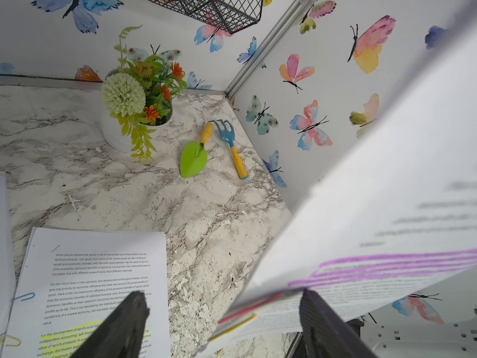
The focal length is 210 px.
(1) camera image wise should i go up or down to be aiming at the potted plant
Solution: up
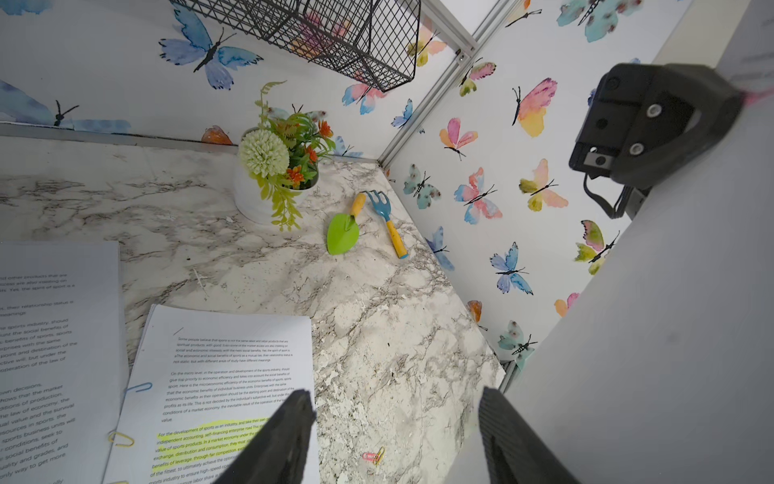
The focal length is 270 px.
(2) camera image wise should i go up or down to be aiming at the yellow paperclip located at (114, 432)
Solution: down
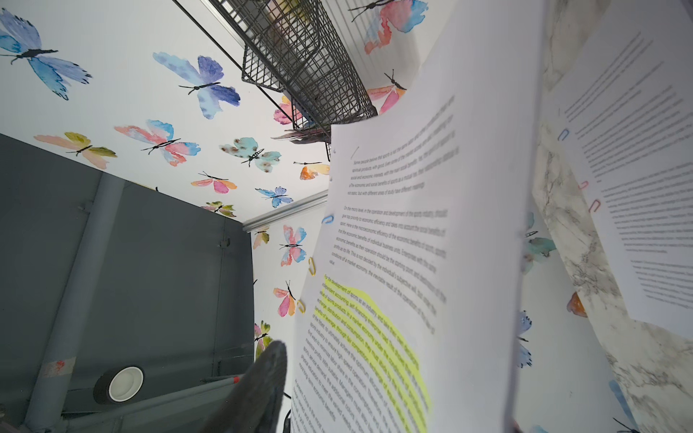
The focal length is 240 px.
(3) camera image wise should i go up or down to be aiming at the sheet located at (619, 113)
Solution: up
